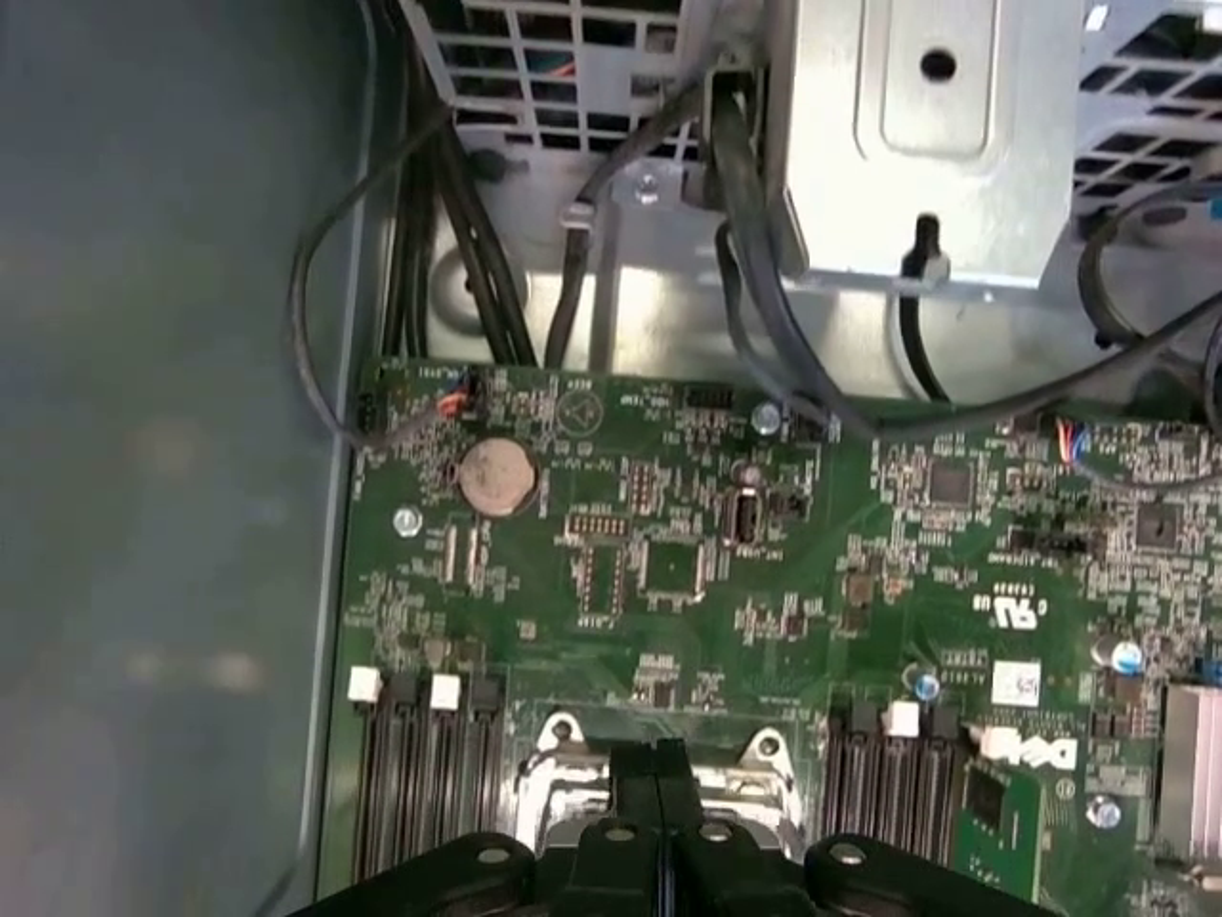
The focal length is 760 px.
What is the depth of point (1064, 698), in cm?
20.5
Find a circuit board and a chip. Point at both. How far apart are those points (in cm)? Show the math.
Circuit board: pixel (957, 621), depth ≈ 20.5 cm
Chip: pixel (948, 476), depth ≈ 20.6 cm
Gap in the image plane ≈ 4.0 cm
Depth gap = 20.6 - 20.5 = 0.1 cm
Straight-line distance = √(gap in the image plane² + depth gap²) = √(4.0² + 0.1²) = 4.0 cm
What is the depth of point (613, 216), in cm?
22.1
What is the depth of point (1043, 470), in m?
0.206
